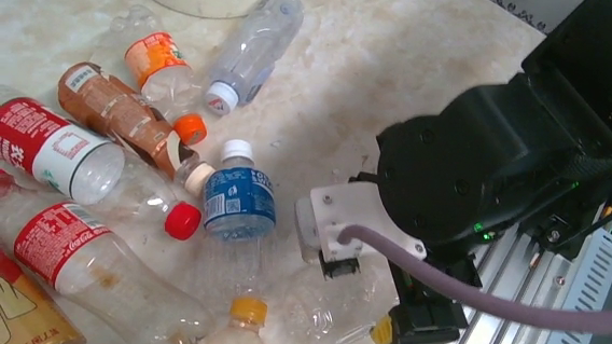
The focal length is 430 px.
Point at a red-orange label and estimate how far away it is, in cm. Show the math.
Location: (154, 52)
Opposite edges: (129, 69), (175, 46)
Span in pixels = √((175 - 129)² + (69 - 46)²) = 51 px
Actual span ≈ 5.4 cm
Distance = focal length × actual span / span in pixels = 430 × 5.4 / 51 = 45.5 cm
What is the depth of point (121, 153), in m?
0.388
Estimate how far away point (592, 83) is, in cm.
19.3
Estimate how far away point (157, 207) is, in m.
0.378
